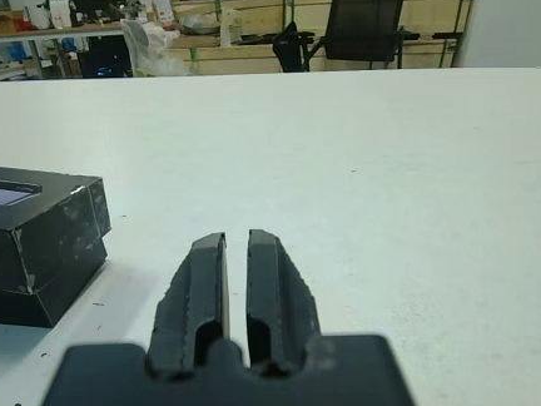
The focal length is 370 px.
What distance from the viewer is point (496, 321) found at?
0.130m

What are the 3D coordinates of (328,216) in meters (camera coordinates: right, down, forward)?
(0.031, 0.007, 0.201)

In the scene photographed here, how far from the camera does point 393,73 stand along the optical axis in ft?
1.870

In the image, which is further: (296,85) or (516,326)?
(296,85)

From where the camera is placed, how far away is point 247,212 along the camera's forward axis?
20.8 cm

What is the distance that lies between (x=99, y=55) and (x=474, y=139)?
3.390m

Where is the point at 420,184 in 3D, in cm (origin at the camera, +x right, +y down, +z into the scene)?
(8.9, -1.0, 23.5)

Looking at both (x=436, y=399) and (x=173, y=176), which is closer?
(x=436, y=399)

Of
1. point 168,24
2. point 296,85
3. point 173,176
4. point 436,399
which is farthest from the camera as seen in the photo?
point 168,24

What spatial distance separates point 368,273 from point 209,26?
274.9 centimetres

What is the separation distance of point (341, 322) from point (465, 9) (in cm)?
266.0

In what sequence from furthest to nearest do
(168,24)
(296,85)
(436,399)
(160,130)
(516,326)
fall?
(168,24)
(296,85)
(160,130)
(516,326)
(436,399)

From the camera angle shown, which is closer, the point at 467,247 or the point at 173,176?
the point at 467,247

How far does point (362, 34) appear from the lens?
2.148 metres

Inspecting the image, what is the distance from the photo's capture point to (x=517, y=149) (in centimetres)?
28.4

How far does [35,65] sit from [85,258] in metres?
4.012

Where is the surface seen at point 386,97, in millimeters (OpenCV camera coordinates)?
(127, -115, 447)

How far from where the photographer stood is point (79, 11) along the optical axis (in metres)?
3.099

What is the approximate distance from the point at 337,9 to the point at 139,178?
7.179 feet

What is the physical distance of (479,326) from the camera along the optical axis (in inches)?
5.05

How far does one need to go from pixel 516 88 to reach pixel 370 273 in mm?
414

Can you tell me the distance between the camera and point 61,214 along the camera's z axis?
13.2 centimetres

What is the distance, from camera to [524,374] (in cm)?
11.1
